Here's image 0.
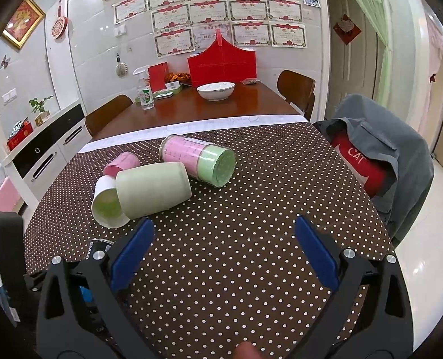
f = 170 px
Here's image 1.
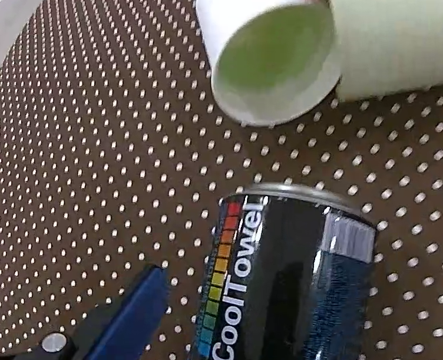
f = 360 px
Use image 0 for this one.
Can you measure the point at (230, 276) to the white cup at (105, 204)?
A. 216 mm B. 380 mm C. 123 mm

A

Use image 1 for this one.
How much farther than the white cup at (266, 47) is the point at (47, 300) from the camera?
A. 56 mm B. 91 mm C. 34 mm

A

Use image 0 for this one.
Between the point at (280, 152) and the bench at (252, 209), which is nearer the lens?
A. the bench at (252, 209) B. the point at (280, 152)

A

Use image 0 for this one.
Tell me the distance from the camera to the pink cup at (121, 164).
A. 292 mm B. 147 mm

A

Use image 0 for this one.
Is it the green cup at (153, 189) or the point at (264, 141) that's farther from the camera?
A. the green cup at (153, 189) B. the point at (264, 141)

B

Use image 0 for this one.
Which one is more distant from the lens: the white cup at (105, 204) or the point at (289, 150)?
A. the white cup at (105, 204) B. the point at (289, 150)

B

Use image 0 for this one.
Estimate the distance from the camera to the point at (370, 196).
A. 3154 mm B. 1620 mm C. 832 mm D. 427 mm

D

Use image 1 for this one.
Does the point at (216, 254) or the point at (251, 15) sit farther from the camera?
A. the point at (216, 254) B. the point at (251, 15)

B

